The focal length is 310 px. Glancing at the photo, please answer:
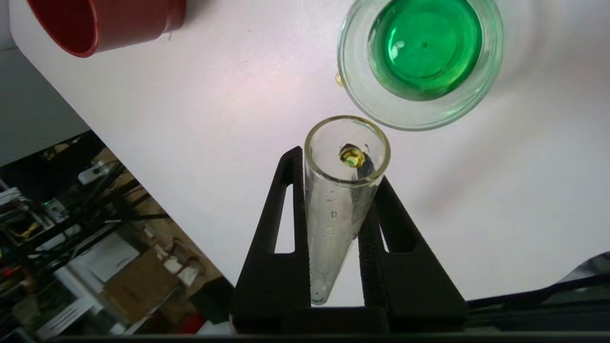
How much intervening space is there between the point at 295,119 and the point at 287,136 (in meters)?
0.021

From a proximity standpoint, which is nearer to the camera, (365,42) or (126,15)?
(365,42)

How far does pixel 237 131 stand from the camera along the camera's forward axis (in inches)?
12.77

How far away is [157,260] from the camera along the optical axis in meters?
2.306

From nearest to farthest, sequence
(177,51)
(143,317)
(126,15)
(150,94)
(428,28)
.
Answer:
(428,28) → (126,15) → (177,51) → (150,94) → (143,317)

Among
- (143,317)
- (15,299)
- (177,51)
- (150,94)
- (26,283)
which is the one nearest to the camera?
(177,51)

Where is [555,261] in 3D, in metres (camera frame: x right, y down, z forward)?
(0.191, 0.070, 0.228)

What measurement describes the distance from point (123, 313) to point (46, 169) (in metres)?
1.124

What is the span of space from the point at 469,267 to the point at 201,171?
0.310m

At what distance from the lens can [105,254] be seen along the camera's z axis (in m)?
2.347

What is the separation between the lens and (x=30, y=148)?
0.744 m

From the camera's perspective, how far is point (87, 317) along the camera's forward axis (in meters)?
2.408

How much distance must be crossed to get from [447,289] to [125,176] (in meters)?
2.339

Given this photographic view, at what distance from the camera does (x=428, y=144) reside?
233 mm

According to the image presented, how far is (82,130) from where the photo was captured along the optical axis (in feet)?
2.831

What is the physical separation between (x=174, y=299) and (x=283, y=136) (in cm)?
249.3

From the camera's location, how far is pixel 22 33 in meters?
0.428

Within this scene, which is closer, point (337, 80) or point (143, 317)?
point (337, 80)

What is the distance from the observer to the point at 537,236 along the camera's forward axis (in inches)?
8.89

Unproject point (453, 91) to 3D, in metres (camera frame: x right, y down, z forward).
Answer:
(0.101, -0.052, 0.203)

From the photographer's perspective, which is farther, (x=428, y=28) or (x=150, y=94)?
(x=150, y=94)

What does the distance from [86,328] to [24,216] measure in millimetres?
984

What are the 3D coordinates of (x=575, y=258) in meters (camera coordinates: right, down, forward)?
(0.198, 0.065, 0.220)
